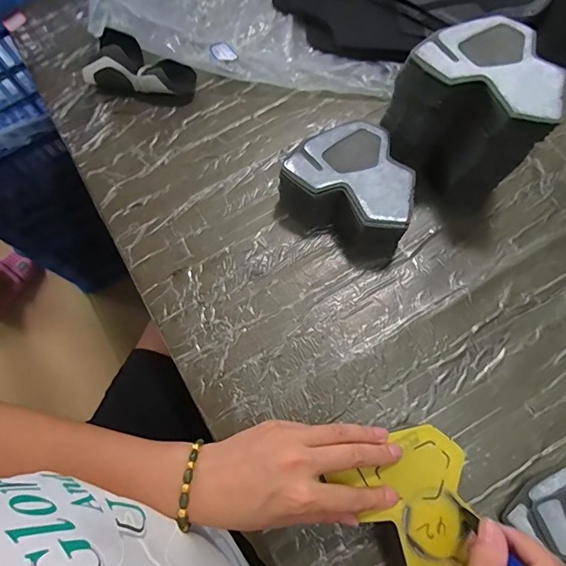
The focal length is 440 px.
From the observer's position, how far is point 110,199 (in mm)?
468

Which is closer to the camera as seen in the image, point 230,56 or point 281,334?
point 281,334

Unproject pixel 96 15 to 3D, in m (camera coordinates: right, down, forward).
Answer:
(-0.211, -0.301, 0.494)

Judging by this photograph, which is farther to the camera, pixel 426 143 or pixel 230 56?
pixel 230 56

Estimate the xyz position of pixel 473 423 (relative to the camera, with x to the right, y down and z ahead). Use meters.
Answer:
(0.172, 0.127, 0.397)

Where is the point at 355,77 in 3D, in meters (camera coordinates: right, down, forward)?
(0.081, -0.231, 0.493)

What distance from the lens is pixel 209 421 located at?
402mm

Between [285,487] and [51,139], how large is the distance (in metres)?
0.694

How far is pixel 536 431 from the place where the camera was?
394mm

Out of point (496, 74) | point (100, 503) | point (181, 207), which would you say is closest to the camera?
point (100, 503)

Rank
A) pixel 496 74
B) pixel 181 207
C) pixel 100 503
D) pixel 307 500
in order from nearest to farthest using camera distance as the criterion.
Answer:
pixel 100 503, pixel 307 500, pixel 496 74, pixel 181 207

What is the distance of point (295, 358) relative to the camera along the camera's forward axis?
0.418m

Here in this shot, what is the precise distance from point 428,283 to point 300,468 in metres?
0.229

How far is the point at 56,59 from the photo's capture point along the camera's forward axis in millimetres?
523

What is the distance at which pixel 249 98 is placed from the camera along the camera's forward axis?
50.1 cm

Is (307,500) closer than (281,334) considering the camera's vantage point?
Yes

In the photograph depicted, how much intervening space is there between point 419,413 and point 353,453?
0.371 ft

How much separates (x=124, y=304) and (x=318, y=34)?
89.6 cm

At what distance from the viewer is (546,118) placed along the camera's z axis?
1.102ft

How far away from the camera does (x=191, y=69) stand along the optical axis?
493mm

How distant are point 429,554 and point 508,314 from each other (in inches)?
8.94

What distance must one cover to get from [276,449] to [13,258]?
48.36 inches

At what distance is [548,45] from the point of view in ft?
1.609
